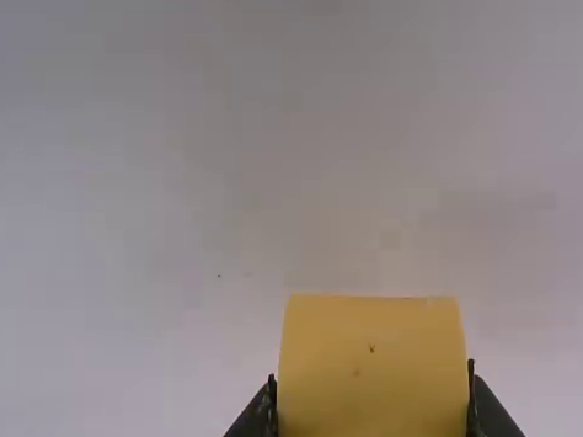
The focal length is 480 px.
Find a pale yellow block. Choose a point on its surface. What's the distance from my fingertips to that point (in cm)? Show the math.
Where the fingertips would meet: at (353, 409), depth ≈ 9.5 cm
Pale yellow block: at (372, 372), depth ≈ 7.7 cm
Forward = object depth - fingertip depth = 7.7 - 9.5 = -1.8 cm
Right of the fingertips ≈ 0.3 cm
Down from the fingertips ≈ -1.2 cm
Straight-line distance = √(forward² + right² + down²) = √((-1.8)² + 0.3² + (-1.2)²) = 2.2 cm
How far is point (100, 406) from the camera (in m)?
0.15
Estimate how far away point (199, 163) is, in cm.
11.8
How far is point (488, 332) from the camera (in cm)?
15.1
